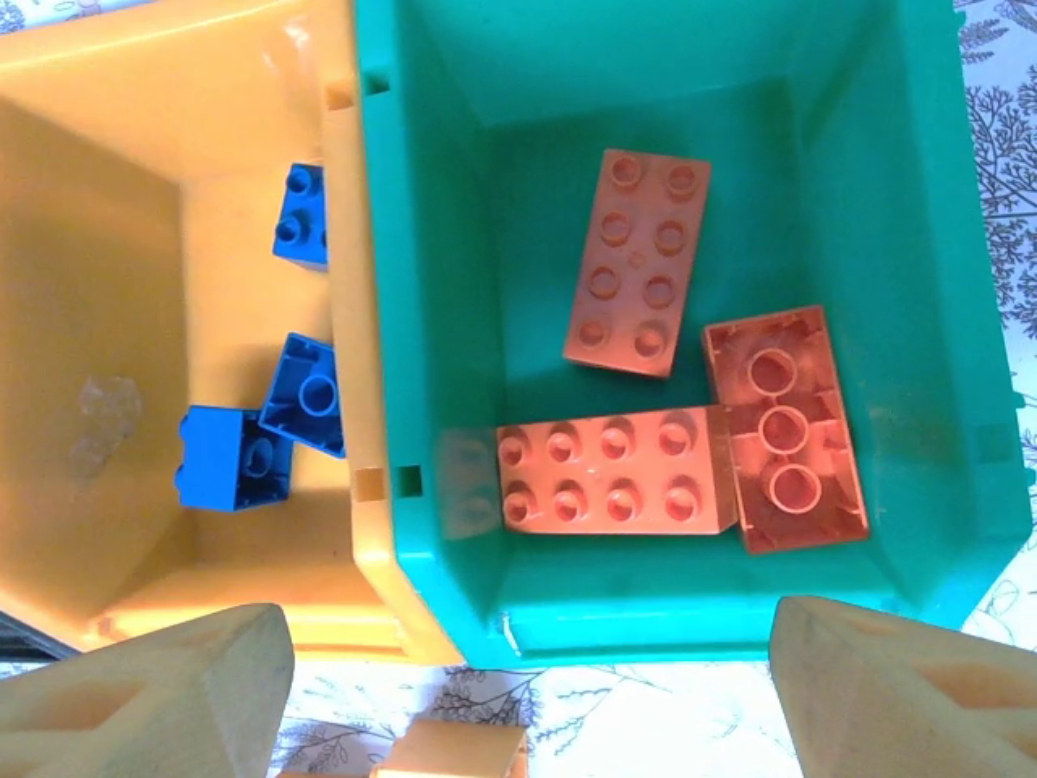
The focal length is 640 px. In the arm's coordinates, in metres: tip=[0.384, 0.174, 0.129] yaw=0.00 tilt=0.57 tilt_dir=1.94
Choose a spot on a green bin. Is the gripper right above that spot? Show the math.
Green bin: pixel (909, 213)
Where the gripper would land: (600, 536)
Offset right in the picture ≈ 0.069 m
Offset up in the picture ≈ 0.071 m
Picture right, in the arm's axes = (cos(yaw), sin(yaw)) = (cos(0.00), sin(0.00)) = (1.000, 0.000)
Picture up, in the arm's axes = (-sin(yaw), cos(yaw)) = (0.000, 1.000)
Move = offset right · picture right + offset up · picture up = 0.069 · (1.000, 0.000) + 0.071 · (0.000, 1.000) = (0.069, 0.071) m
Target = tip + move = (0.384, 0.174) + (0.069, 0.071) = (0.453, 0.245) m
Distance to move = √(0.069² + 0.071²) = 0.099 m
Lined up (within 0.02 m)? 0.099 ≥ 0.02, so no
